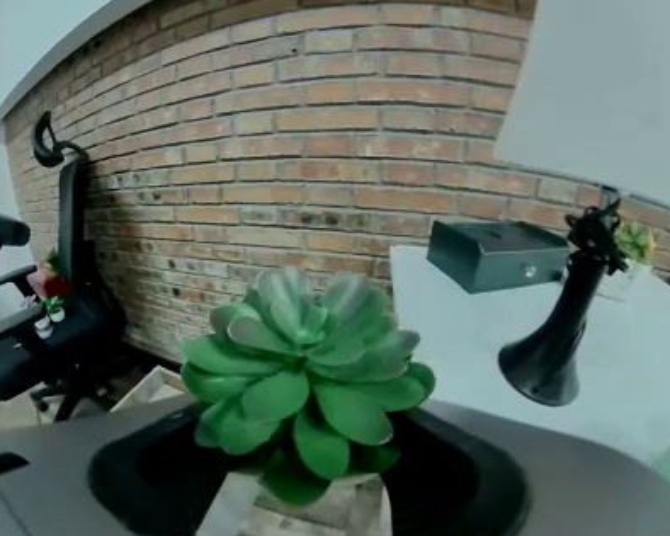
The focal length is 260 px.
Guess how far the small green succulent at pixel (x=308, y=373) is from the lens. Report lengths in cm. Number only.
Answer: 6.6
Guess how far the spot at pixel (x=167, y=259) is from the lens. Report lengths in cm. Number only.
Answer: 79.4
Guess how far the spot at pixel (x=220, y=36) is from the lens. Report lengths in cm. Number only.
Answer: 48.2
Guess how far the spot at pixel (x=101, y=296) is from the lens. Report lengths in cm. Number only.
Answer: 73.0
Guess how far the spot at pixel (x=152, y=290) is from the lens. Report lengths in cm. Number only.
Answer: 87.5
